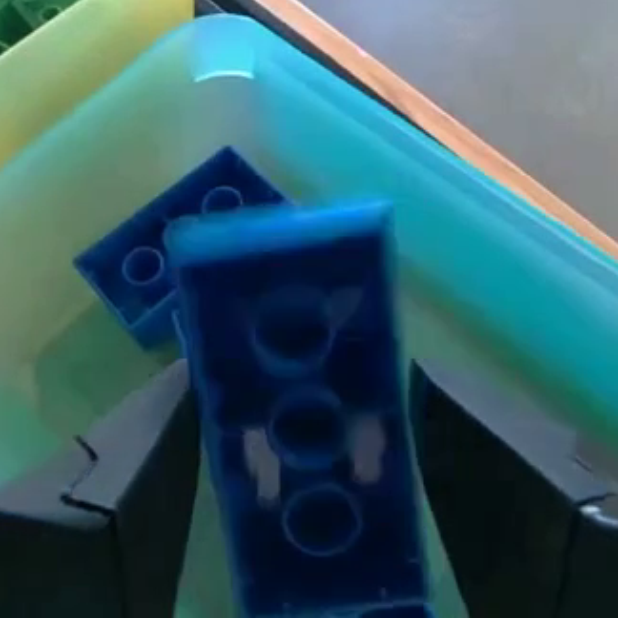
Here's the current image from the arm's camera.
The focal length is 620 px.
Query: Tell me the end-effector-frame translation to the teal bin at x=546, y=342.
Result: Right: 2.8 inches; down: 0.9 inches; forward: 2.4 inches.
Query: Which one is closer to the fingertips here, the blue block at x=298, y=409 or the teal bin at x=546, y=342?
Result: The blue block.
